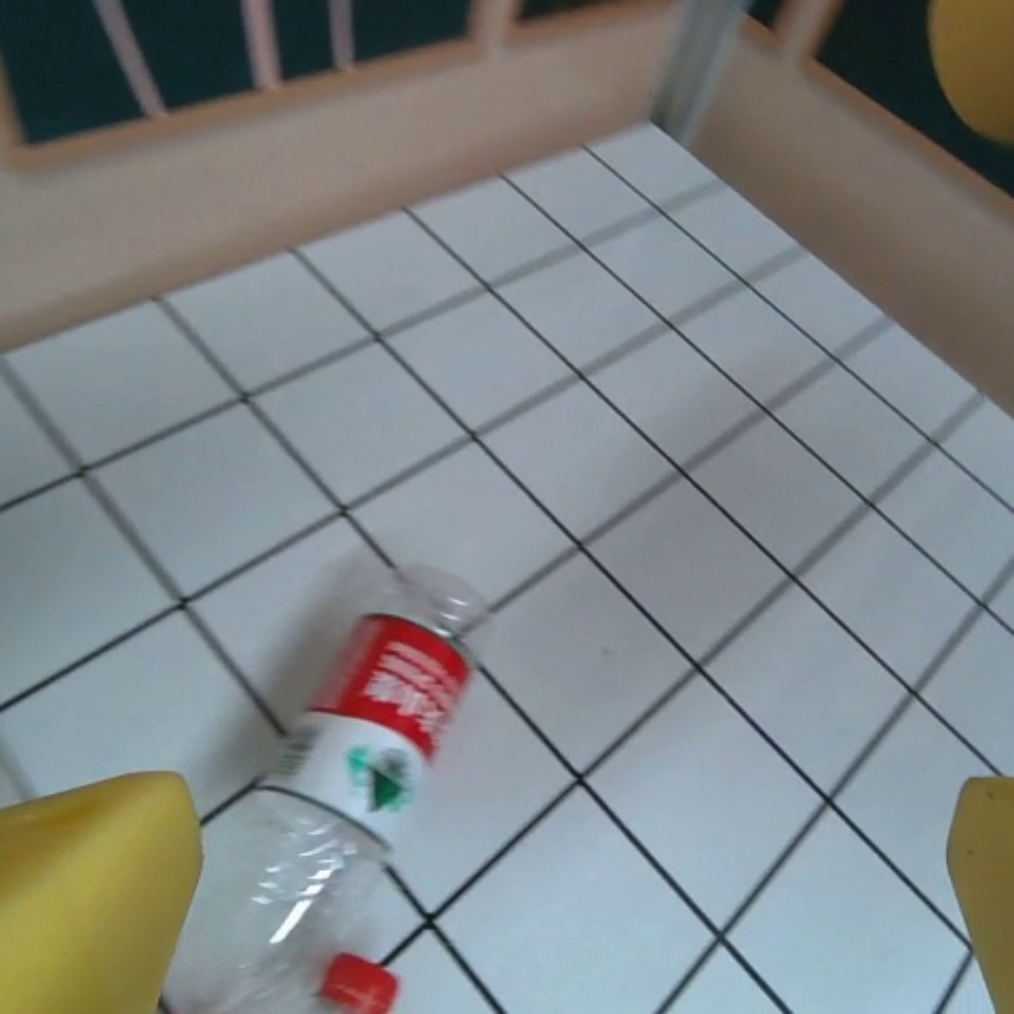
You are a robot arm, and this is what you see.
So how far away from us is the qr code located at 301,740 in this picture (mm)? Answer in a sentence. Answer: From the lens, the qr code located at 301,740 is about 354mm away.
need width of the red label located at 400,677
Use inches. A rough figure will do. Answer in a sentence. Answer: For the red label located at 400,677, the width is 2in.
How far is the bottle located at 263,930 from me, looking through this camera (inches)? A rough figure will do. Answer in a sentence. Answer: The estimated depth of the bottle located at 263,930 from the camera is 13in.
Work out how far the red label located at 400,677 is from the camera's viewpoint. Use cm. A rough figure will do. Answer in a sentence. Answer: The estimated depth of the red label located at 400,677 from the camera is 37cm.
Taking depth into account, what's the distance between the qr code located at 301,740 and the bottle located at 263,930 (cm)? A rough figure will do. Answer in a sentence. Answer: distance from the qr code located at 301,740 to the bottle located at 263,930 is roughly 7cm
